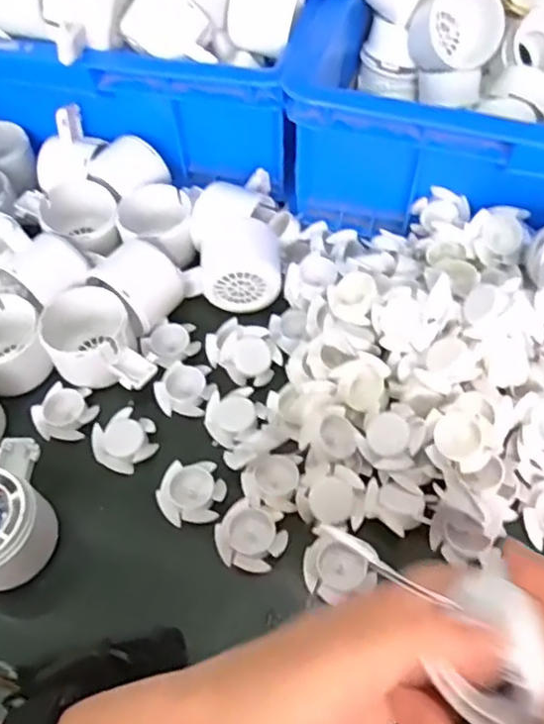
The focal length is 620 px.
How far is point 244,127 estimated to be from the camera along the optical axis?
0.527 metres

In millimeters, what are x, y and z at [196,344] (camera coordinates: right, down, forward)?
(-55, -13, 450)

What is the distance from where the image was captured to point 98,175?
0.497 m

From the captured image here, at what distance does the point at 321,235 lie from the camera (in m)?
0.474

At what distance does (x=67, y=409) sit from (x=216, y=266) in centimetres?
14.4

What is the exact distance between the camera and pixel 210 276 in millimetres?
449

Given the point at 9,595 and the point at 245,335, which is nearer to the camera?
the point at 9,595

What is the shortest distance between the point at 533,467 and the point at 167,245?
0.970ft

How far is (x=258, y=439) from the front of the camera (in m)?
0.377

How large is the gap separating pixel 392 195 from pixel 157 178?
193 millimetres

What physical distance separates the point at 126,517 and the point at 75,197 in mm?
263

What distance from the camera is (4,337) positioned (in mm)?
444

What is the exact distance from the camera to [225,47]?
49.4cm

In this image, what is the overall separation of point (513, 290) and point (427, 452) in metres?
0.117

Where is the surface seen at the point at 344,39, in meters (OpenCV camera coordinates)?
(0.057, -0.252, 0.479)

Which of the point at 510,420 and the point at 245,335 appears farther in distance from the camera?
the point at 245,335

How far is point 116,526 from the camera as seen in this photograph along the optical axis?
1.308ft

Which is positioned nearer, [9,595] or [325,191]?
[9,595]

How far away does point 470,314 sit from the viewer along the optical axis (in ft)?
1.264

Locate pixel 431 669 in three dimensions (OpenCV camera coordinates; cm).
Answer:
(6.6, 12.8, 26.0)

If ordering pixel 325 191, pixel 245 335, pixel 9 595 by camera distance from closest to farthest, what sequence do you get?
pixel 9 595, pixel 245 335, pixel 325 191

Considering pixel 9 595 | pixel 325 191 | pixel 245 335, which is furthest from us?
pixel 325 191

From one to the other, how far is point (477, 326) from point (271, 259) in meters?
0.156
